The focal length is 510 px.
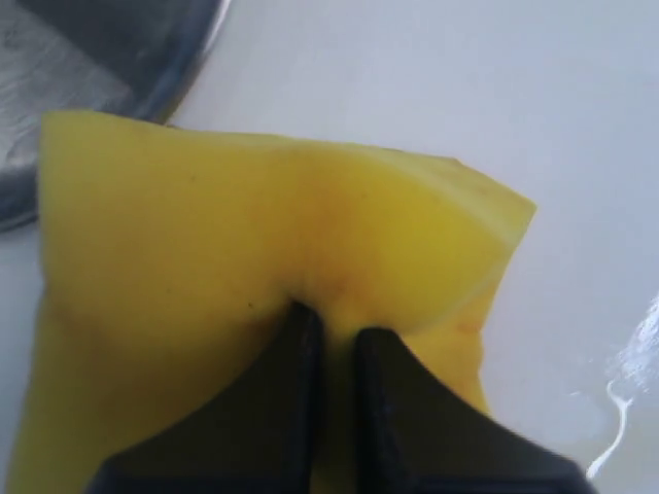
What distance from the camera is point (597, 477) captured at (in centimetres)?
14.8

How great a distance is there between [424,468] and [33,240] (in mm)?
172

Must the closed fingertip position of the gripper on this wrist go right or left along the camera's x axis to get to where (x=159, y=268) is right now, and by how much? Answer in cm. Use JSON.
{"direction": "left", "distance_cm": 4.7}

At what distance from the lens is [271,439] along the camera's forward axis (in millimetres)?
62

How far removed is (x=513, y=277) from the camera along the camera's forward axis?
0.152m

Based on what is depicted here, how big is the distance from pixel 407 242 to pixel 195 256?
5.5cm

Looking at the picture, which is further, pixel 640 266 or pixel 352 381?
pixel 640 266

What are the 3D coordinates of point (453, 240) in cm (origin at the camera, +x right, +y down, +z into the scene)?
(3.2, 0.3, 13.1)

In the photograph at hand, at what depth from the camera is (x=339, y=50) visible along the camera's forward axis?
0.159 metres

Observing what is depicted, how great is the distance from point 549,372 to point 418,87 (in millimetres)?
93

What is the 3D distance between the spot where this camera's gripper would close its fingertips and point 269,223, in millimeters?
40

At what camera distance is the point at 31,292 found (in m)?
0.182

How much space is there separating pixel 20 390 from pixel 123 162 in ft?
0.330

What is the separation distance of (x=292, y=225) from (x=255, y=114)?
53mm

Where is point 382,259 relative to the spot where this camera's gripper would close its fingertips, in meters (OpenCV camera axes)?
(0.011, -0.026, 0.002)

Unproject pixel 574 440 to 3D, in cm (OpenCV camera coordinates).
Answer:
(7.1, 6.2, 14.9)

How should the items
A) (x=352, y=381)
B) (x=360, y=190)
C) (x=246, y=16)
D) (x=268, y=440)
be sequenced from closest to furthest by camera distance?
(x=268, y=440) → (x=352, y=381) → (x=360, y=190) → (x=246, y=16)

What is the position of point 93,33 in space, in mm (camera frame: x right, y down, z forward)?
(-78, -65, 171)

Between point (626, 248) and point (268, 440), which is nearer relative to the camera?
point (268, 440)

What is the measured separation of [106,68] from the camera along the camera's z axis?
0.558 ft

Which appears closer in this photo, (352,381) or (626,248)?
(352,381)

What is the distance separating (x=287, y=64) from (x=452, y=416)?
0.409 ft

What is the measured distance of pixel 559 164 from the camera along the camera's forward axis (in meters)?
0.148

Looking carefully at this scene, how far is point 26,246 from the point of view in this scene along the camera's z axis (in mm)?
182

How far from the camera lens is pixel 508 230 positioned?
0.474 feet

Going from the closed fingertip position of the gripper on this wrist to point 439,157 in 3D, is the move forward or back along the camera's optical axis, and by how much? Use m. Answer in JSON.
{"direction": "forward", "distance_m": 0.032}

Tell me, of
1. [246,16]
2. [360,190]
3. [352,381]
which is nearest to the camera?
[352,381]
